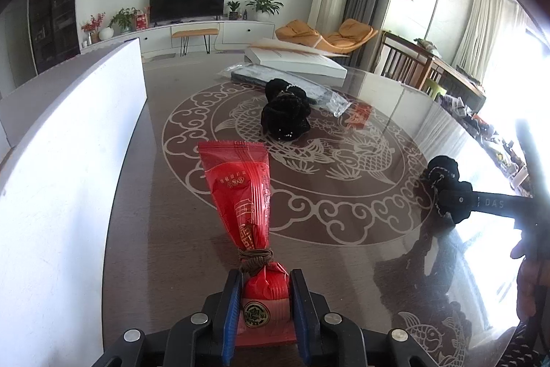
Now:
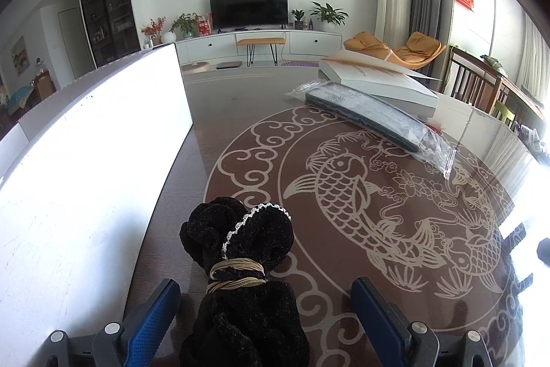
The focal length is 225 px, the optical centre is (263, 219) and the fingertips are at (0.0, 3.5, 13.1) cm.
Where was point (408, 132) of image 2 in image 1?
[309, 93]
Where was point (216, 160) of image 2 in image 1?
[168, 117]
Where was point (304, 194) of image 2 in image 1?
[228, 128]
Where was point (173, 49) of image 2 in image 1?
[138, 42]
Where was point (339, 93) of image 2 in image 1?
[257, 70]
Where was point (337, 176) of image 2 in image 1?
[251, 119]
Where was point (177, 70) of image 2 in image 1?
[140, 59]
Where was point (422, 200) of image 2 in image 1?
[315, 129]
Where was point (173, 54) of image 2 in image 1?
[138, 46]
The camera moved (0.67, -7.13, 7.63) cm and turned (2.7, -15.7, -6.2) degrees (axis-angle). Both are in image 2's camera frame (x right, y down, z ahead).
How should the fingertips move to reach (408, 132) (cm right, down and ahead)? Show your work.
Same point in image 1: (309, 93)
Lens distortion: too large to triangulate
Depth by eye: about 19.7 cm
Right of the camera: about 16.0 cm
Down from the camera: about -9.6 cm
From the fingertips = (right, down, depth) - fingertips = (16.0, -9.6, 19.7) - (0.0, 3.5, 13.1) = (16.0, -13.1, 6.6) cm
Is that point where the fingertips would close? no
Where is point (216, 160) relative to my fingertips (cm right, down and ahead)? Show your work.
Same point in image 1: (168, 117)
Lens distortion: too large to triangulate
Depth by eye: about 19.1 cm
Right of the camera: about -4.1 cm
Down from the camera: about -5.3 cm
From the fingertips = (right, down, depth) - fingertips = (-4.1, -5.3, 19.1) - (0.0, 3.5, 13.1) = (-4.1, -8.8, 6.0) cm
Is that point where the fingertips would close? no
